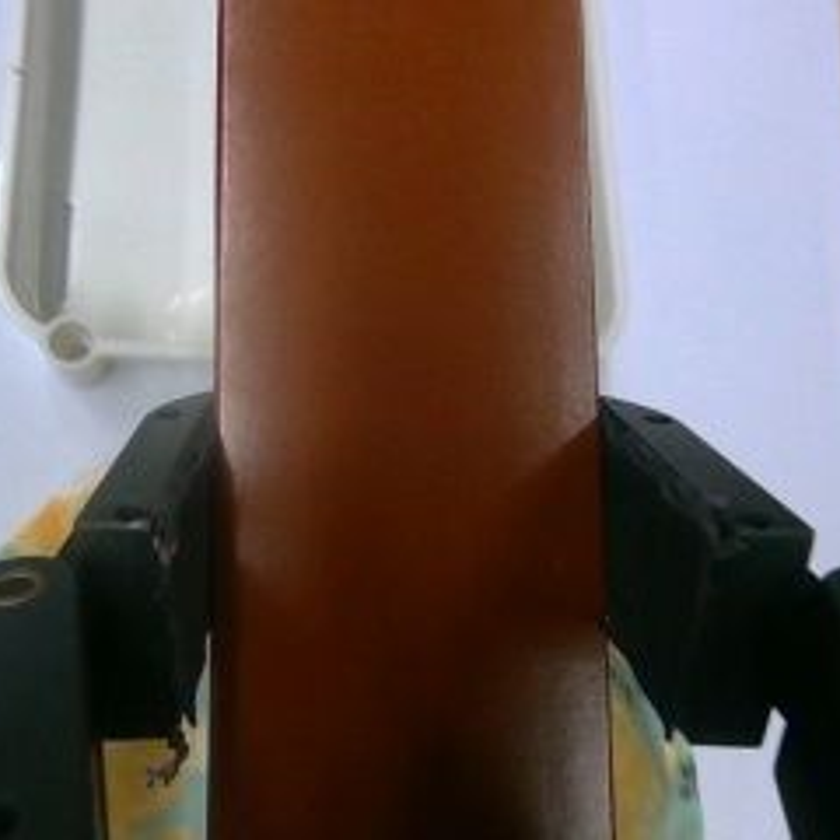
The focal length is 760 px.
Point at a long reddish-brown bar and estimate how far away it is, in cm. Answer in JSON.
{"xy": [407, 652], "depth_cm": 7.8}
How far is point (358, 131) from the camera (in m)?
0.08
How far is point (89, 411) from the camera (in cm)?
25.6
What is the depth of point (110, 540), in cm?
6.5
